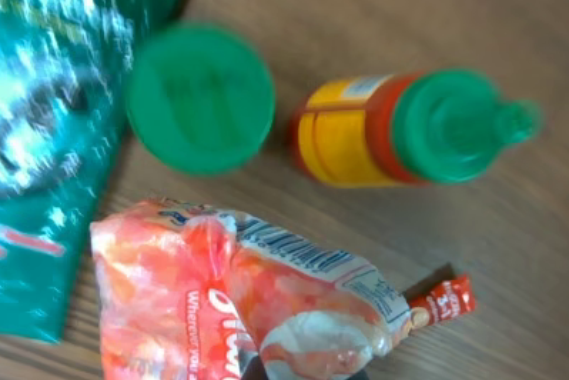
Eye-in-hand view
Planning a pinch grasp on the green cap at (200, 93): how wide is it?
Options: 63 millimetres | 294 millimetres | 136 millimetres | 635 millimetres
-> 63 millimetres
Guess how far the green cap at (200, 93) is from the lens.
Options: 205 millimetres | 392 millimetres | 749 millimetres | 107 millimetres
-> 205 millimetres
